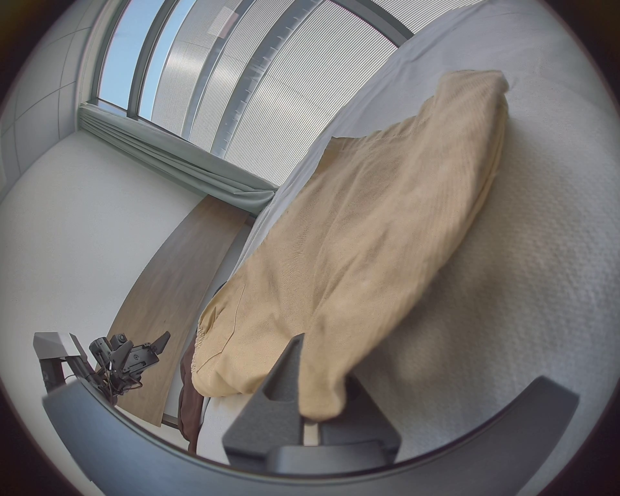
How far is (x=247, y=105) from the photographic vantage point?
2.751 ft

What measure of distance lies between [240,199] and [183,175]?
49.4 centimetres

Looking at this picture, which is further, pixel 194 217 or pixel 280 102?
pixel 194 217

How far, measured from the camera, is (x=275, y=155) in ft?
3.48

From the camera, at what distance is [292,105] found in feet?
2.75

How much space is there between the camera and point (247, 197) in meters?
1.14

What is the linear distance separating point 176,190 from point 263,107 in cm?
90.0

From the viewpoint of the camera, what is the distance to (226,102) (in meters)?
0.82

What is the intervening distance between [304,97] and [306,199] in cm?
101.0

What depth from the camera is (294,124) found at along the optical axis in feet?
3.01

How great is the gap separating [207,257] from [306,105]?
1.13 m

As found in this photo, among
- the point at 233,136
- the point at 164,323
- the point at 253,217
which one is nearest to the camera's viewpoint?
the point at 164,323

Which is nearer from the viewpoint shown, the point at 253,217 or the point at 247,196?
the point at 247,196

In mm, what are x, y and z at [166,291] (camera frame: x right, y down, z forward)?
(-761, 232, 721)

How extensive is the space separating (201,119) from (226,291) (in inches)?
51.62

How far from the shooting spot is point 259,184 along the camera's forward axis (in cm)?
114.8

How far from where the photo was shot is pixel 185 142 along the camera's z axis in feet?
2.94

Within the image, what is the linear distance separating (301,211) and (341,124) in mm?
336

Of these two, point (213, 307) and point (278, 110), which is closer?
point (213, 307)

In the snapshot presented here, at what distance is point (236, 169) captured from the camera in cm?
106.0

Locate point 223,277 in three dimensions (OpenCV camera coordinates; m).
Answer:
(-0.523, 0.179, 0.960)

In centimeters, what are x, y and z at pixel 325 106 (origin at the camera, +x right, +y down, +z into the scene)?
(10.6, -85.9, 82.3)

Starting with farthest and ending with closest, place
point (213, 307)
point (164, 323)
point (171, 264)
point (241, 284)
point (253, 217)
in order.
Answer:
point (253, 217) → point (171, 264) → point (164, 323) → point (213, 307) → point (241, 284)
